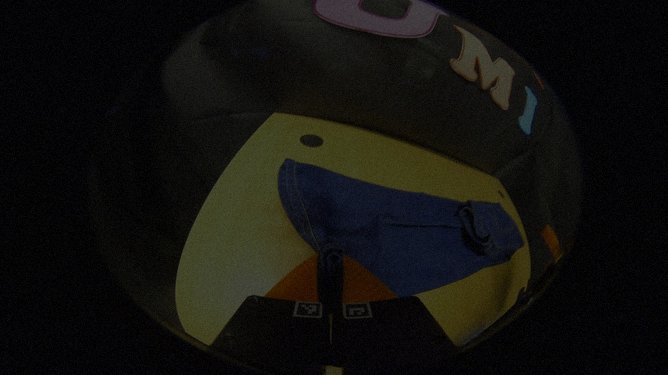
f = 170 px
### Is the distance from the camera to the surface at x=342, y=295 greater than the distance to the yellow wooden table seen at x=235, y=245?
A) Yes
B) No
B

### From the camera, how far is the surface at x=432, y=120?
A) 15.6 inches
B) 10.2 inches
A

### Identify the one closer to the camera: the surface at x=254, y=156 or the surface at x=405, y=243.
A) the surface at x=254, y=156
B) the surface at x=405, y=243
B

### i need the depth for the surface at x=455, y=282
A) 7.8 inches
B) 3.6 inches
A

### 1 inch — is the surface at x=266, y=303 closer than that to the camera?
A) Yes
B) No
B

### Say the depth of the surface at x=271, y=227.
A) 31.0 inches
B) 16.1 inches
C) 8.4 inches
C

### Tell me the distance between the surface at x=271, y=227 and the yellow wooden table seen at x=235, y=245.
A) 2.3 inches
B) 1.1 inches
A

